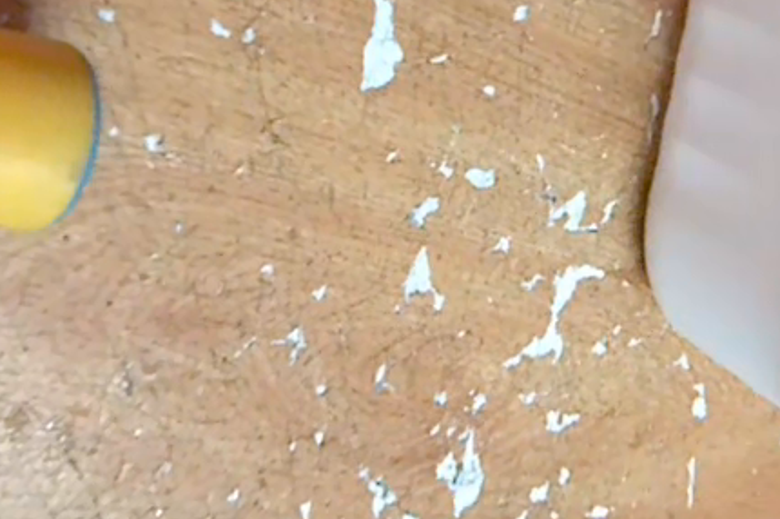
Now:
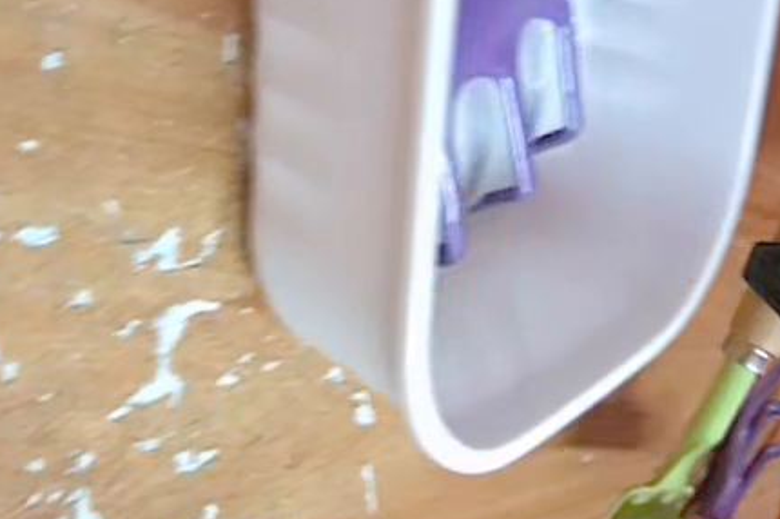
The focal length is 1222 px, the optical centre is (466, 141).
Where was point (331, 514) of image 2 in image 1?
[656, 501]
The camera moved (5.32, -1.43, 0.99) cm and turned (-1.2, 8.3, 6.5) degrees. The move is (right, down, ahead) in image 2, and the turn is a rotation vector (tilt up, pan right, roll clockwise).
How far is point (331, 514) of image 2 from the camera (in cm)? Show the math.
Same point in image 1: (656, 501)
Lens distortion: small, but non-square pixels can throw off triangulation
Depth by eye ≈ 35.5 cm
